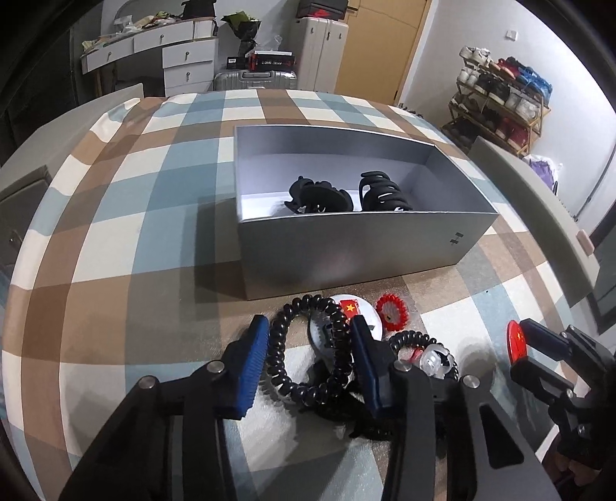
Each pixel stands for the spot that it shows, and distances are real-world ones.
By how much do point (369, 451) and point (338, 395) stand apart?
0.132 feet

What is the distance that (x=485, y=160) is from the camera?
38.7 cm

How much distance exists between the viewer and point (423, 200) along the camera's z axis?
0.695 feet

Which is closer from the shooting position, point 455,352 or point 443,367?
point 443,367

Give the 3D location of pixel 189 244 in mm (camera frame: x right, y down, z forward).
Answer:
(-83, -13, 151)

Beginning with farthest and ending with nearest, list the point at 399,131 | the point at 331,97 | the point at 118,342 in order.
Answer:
the point at 331,97
the point at 399,131
the point at 118,342

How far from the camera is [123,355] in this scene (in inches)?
3.87

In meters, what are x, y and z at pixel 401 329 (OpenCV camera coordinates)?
(0.054, 0.038, 0.126)

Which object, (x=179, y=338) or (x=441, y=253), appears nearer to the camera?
(x=179, y=338)

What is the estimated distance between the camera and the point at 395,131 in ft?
1.169

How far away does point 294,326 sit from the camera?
0.429 ft

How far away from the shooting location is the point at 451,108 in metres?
1.206

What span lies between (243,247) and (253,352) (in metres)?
0.043

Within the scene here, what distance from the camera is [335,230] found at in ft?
0.338

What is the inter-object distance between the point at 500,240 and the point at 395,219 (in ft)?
0.768

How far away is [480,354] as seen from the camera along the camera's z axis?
13.5cm

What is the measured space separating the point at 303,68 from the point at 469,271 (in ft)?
5.176

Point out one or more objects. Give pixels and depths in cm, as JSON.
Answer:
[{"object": "shared grey box", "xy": [347, 239], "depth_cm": 11.0}]
